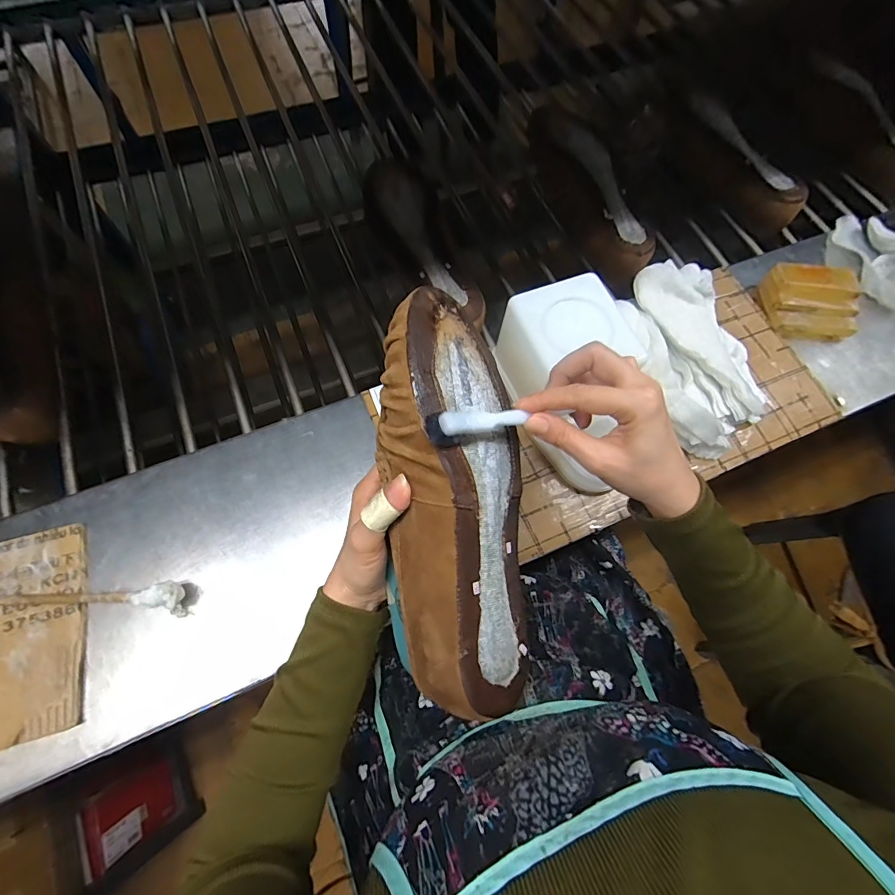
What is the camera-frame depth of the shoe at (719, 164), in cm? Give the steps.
Edges: (653, 99), (787, 227)
Actual size across the view ≈ 27.6 cm
Size in the image = √((787 - 653)² + (227 - 99)²) = 185 px
Focal length ≈ 430 px
Depth = focal length · actual size / size in the image = 430 · 27.6 / 185 = 64.2 cm
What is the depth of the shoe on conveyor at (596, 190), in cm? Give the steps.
Edges: (533, 111), (630, 295)
Actual size across the view ≈ 29.5 cm
Size in the image = √((630 - 533)² + (295 - 111)²) = 208 px
Depth = focal length · actual size / size in the image = 430 · 29.5 / 208 = 61.0 cm
